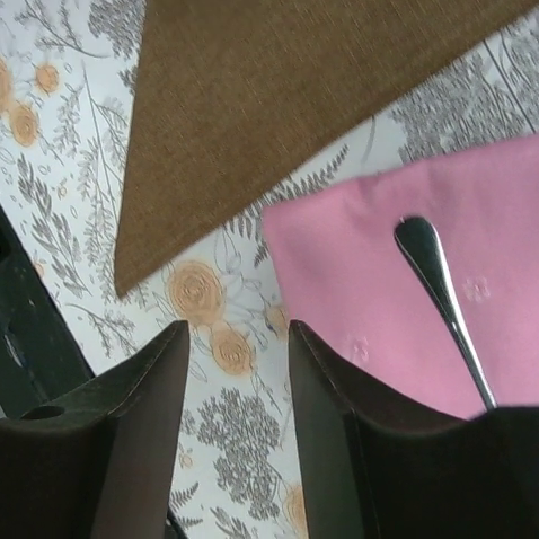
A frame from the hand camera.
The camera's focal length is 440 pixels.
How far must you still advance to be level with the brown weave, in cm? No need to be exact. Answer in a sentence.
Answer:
Measured along the approach axis, the fingertips are short of the brown weave by 14 centimeters.
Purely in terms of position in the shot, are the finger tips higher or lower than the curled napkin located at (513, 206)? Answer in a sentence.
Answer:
The finger tips are lower in the shot.
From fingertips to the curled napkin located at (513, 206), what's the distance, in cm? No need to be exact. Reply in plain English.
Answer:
Distance from the fingertips to the curled napkin located at (513, 206): 12 centimeters.
